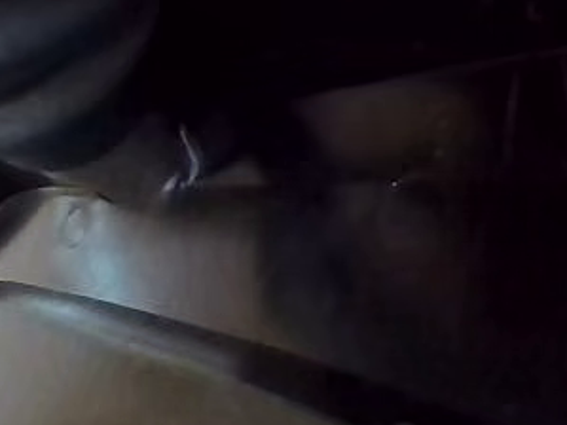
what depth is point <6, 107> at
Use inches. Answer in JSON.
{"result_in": 2.8}
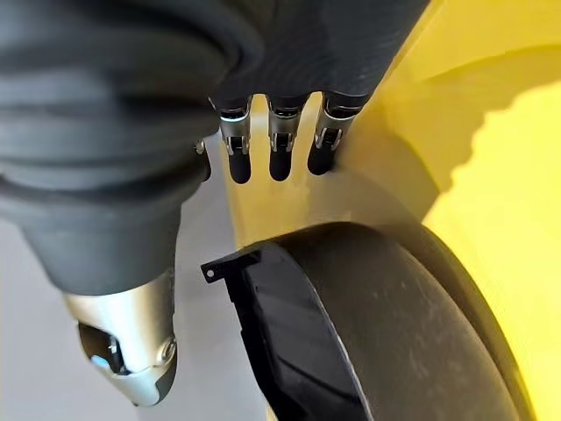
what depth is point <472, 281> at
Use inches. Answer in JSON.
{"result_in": 4.3}
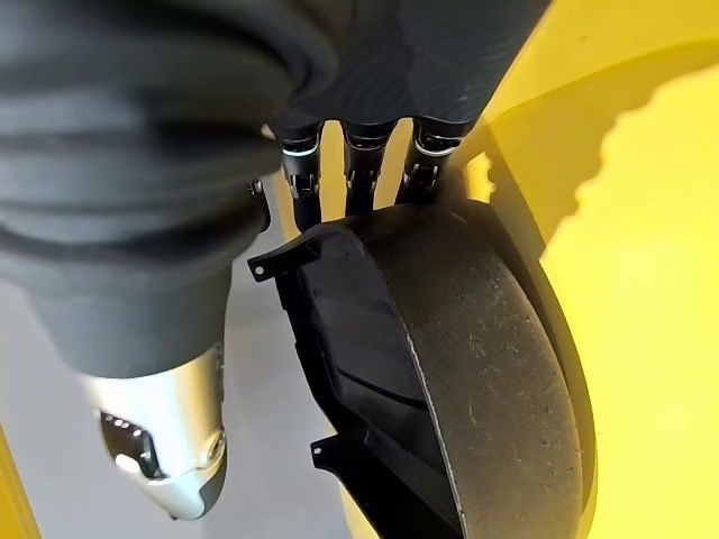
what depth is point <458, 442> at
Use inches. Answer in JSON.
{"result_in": 3.8}
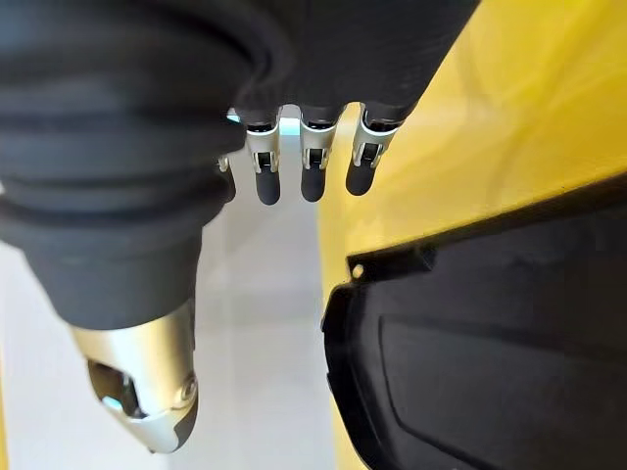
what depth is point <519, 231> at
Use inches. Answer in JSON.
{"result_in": 5.1}
